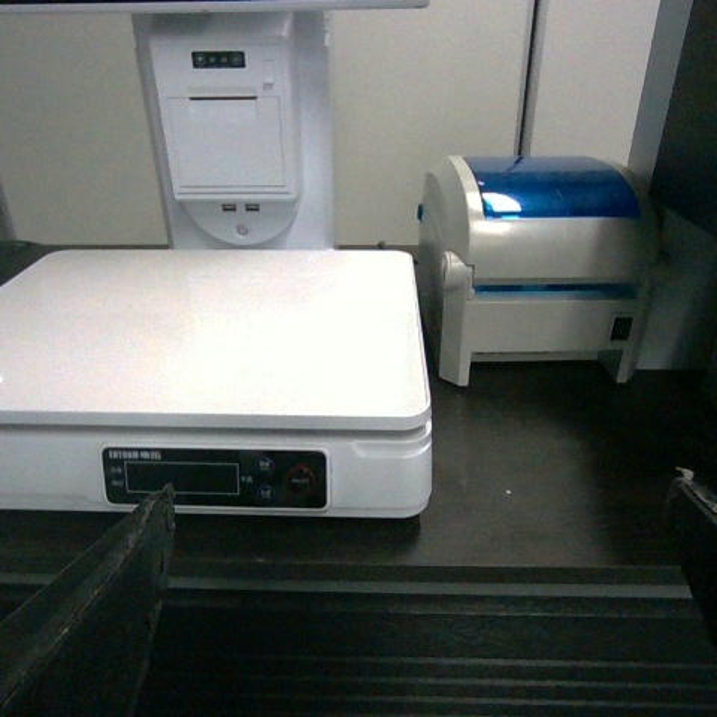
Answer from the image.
Would a 500 mm advance of the TCP along its approach vector fall short of the scale at pixel [298, 429]? Reply YES or NO.
NO.

In this wrist-cam shot, is the scale at pixel [298, 429] on the left or the right side of the fingers?
Left, that's it.

can u tell if the blue-lidded printer is left or right of gripper
The answer is right.

